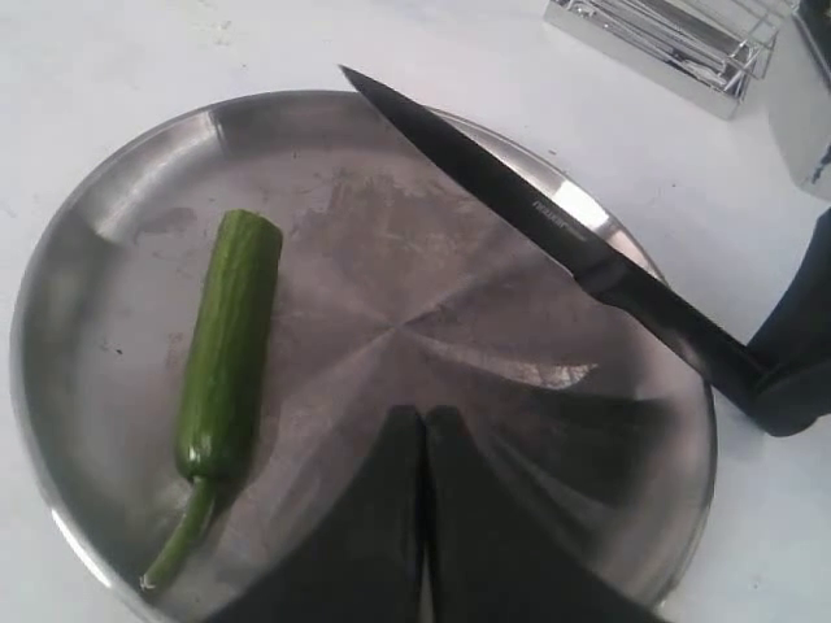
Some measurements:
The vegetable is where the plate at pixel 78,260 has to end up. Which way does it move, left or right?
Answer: right
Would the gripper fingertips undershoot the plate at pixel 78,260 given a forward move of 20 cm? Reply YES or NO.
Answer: NO
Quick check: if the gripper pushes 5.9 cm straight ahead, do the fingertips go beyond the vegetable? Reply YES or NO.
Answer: NO
